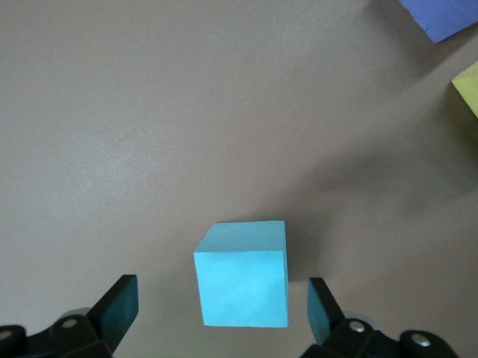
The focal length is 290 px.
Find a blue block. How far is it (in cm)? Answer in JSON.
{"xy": [241, 256], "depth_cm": 19.4}
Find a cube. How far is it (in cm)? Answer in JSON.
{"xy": [465, 82], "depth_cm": 19.3}
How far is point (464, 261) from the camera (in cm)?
23.0
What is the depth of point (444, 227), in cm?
22.7
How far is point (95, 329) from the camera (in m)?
0.113
